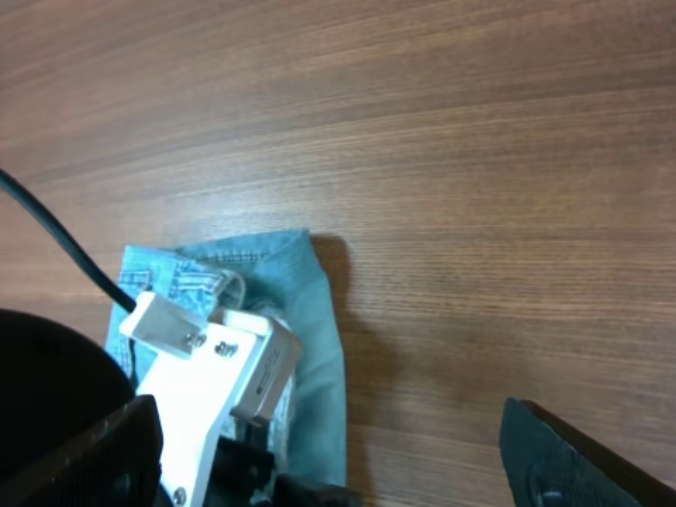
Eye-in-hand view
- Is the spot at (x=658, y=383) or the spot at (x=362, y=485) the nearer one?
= spot at (x=658, y=383)
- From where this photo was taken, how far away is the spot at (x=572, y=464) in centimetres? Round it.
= 7
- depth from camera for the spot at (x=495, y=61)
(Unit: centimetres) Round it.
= 33
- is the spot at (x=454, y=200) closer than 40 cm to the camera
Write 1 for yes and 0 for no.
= 1
